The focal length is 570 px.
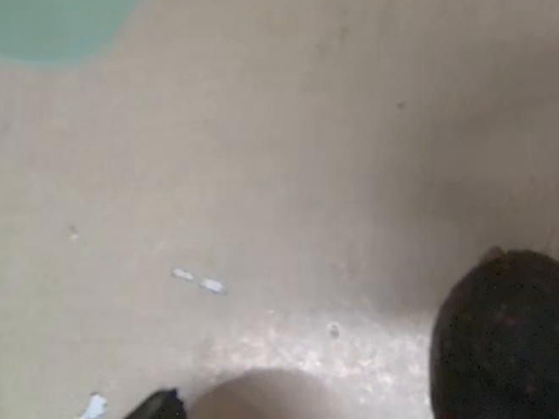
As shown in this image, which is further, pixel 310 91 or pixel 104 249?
pixel 104 249

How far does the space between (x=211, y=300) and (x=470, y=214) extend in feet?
0.254

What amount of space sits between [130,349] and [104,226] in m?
0.034

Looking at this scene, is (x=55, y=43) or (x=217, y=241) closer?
(x=55, y=43)

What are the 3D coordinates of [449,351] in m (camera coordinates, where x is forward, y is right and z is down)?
(0.119, 0.035, 0.027)

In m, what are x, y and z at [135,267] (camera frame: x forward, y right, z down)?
(0.189, -0.038, 0.014)

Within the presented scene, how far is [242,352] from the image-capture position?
180 mm

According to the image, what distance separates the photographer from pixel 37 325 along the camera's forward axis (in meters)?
0.205

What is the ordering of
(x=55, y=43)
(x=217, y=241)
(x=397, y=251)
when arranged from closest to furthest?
(x=55, y=43)
(x=397, y=251)
(x=217, y=241)

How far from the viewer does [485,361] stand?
0.367 feet

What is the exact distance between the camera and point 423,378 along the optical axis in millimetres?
159

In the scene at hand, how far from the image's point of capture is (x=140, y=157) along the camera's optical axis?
0.601 feet

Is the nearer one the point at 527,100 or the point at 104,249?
the point at 527,100

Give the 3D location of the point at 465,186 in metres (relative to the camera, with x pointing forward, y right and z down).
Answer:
(0.146, 0.048, -0.005)

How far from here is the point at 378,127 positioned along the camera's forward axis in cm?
15.3

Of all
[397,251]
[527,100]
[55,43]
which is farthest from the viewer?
[397,251]

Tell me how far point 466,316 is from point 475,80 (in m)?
0.057

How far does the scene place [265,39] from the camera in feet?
0.531

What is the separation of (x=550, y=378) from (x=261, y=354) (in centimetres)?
9.0

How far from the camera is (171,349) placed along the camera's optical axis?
189mm

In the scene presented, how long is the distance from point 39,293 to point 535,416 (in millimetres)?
150

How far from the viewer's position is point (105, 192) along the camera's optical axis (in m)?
0.190

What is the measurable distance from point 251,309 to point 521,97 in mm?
93
